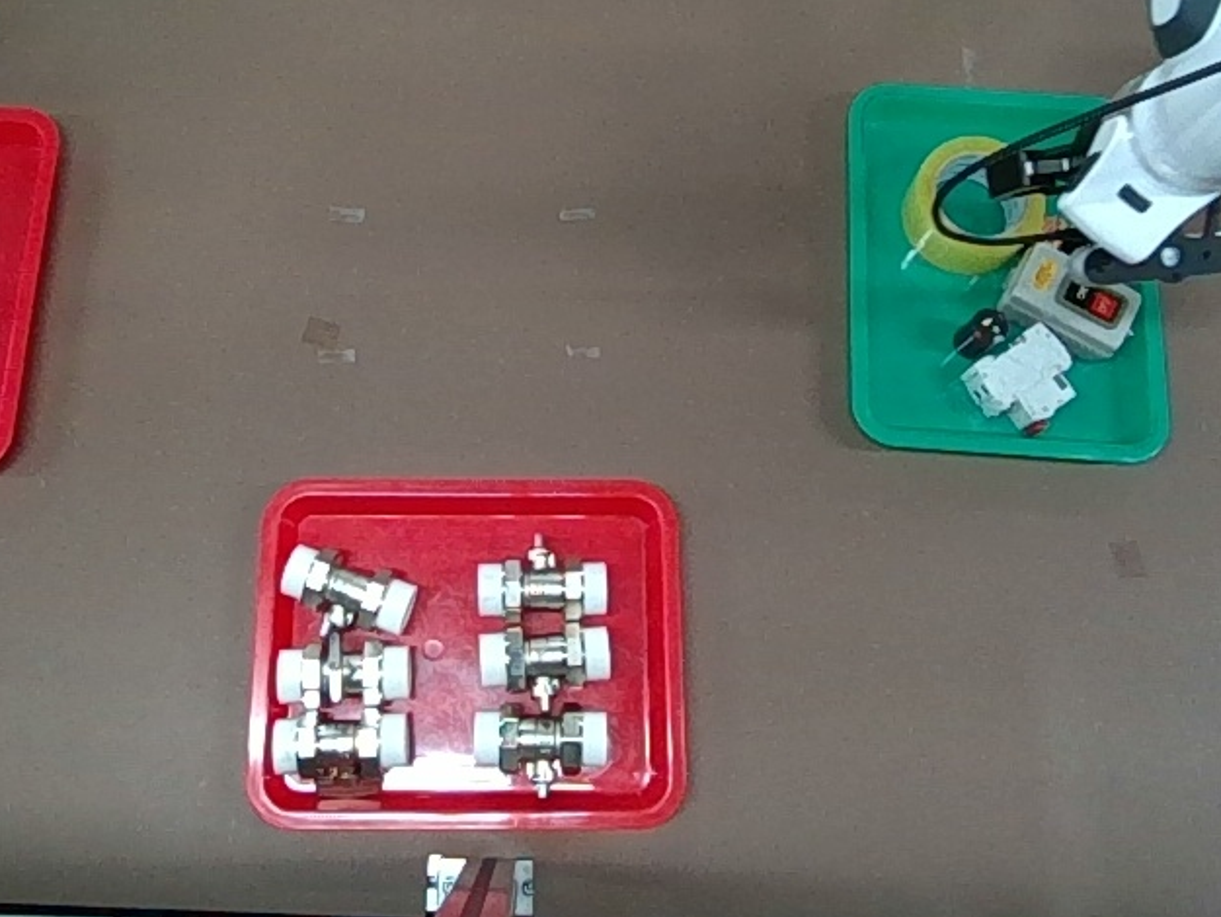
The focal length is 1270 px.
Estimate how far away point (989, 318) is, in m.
1.068
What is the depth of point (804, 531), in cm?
105.6
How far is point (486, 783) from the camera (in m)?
0.983
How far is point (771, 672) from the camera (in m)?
1.018
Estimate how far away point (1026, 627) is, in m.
1.026
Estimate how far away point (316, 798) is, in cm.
97.6
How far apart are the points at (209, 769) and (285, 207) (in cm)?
47.9
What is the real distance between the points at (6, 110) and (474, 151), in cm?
42.9
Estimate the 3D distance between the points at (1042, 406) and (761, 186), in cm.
30.4
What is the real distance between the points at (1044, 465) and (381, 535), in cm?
55.6
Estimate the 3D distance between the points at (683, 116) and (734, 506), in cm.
36.4
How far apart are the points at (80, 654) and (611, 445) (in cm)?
46.4
